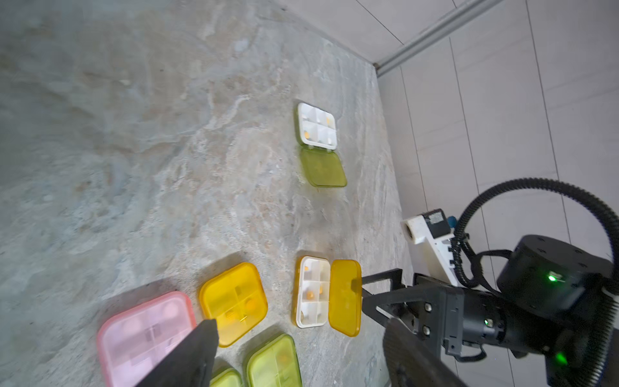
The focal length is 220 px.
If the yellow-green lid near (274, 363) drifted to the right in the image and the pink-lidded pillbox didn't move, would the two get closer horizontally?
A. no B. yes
A
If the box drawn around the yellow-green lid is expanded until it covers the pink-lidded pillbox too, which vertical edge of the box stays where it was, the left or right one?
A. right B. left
A
